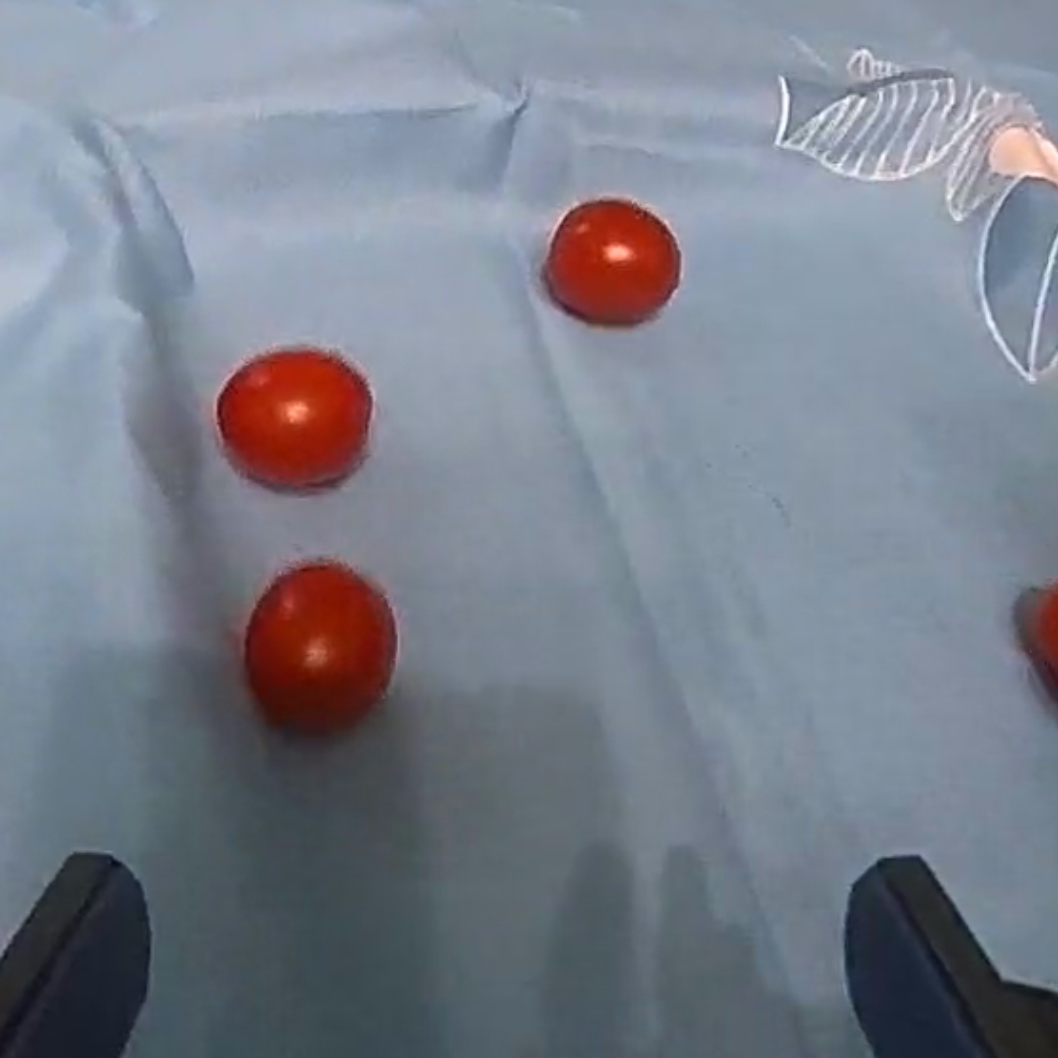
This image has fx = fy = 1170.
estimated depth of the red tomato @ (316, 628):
7in.
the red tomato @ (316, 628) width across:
1in.
